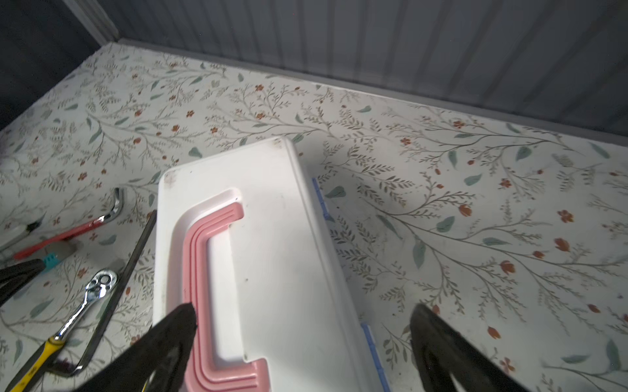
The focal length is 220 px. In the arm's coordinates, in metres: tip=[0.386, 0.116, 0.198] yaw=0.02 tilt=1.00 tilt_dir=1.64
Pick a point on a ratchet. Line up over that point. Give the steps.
Ratchet: at (103, 282)
Going straight down, the gripper lands at: (307, 321)
Gap right in the image ~ -0.270 m
Gap up in the image ~ 0.046 m
Image right, in the arm's axes = (cos(yaw), sin(yaw)) = (cos(0.02), sin(0.02)) = (1.000, 0.020)
Image up, in the arm's axes = (-sin(yaw), cos(yaw)) = (-0.020, 1.000)
Move = gap right * image right + gap up * image up = -0.270 * (1.000, 0.020) + 0.046 * (-0.020, 1.000) = (-0.271, 0.041) m
Goal = tip + move = (0.386, 0.116) + (-0.271, 0.041) = (0.115, 0.157) m
Distance to move = sqrt((-0.271)**2 + 0.041**2) = 0.274 m
Lined up to begin with (within 0.02 m)? 0.274 >= 0.02, so no
